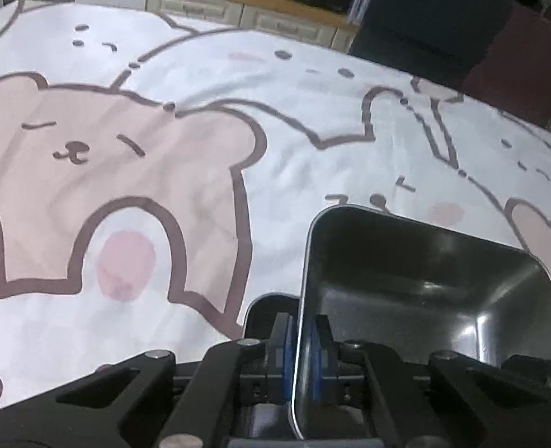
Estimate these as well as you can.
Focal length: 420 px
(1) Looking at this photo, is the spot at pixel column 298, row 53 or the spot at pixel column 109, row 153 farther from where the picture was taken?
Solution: The spot at pixel column 298, row 53.
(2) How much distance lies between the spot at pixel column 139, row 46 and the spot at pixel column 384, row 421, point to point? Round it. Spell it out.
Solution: Fifty-two centimetres.
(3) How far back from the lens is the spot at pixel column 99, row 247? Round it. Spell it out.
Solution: Thirty centimetres.
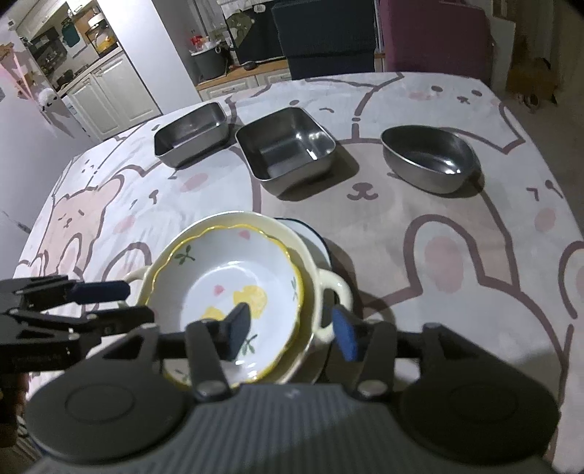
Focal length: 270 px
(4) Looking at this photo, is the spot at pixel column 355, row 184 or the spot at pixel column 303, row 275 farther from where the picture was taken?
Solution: The spot at pixel column 355, row 184.
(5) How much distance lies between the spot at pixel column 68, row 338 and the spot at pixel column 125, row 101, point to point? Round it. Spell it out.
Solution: Two hundred seventy-six centimetres.
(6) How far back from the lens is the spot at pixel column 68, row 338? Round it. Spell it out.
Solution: Eleven centimetres.
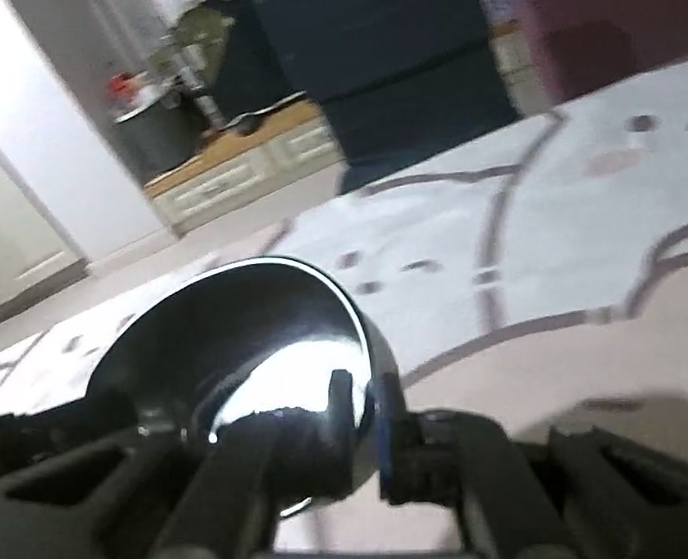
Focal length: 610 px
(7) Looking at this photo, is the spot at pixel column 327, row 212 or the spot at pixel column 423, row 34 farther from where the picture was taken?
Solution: The spot at pixel column 423, row 34.
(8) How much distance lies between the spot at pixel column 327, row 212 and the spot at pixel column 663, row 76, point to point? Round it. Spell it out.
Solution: Thirty-five centimetres.
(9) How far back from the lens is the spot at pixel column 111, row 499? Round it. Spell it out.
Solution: Seven centimetres.
